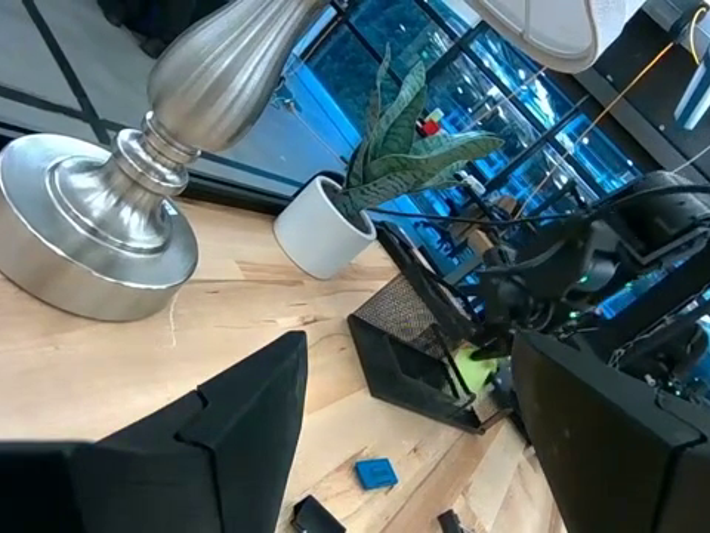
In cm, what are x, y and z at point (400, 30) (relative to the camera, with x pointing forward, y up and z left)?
(475.1, 234.4, -45.3)

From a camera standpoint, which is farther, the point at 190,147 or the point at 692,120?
the point at 692,120

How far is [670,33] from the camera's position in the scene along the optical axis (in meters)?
3.837

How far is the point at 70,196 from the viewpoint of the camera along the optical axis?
0.272 meters

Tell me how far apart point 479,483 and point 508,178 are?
13.947ft

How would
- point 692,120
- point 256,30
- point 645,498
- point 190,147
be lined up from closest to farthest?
1. point 645,498
2. point 256,30
3. point 190,147
4. point 692,120

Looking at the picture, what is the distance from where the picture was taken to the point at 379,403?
0.462 metres

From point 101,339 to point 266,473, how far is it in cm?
23.8

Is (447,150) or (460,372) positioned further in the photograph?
(460,372)

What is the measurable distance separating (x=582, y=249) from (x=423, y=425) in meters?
0.241

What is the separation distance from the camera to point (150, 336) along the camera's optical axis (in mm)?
306

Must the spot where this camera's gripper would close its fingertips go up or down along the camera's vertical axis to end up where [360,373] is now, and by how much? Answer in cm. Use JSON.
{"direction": "down", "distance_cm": 8.6}

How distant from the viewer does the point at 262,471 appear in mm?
77

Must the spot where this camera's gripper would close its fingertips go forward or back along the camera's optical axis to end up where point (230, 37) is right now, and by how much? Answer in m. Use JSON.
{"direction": "forward", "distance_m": 0.141}

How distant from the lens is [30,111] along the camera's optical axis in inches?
71.58

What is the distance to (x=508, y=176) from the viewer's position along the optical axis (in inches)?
173.96

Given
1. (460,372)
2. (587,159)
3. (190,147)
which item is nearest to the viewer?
(190,147)

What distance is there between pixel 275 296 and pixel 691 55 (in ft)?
15.349

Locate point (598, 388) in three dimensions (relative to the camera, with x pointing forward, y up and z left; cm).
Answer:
(7.4, -1.9, -3.8)

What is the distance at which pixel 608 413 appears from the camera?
0.228 feet

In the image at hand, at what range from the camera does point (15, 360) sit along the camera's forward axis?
234 millimetres

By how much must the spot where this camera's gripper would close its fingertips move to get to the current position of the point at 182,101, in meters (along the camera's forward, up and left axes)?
(0.148, 0.108, 0.105)

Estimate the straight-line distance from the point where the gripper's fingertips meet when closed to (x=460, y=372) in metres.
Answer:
0.462

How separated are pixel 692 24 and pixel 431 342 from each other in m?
4.371

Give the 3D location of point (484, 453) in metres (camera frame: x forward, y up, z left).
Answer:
(0.565, -0.224, -0.156)

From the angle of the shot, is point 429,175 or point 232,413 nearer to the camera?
point 232,413

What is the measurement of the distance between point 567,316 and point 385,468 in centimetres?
22.9
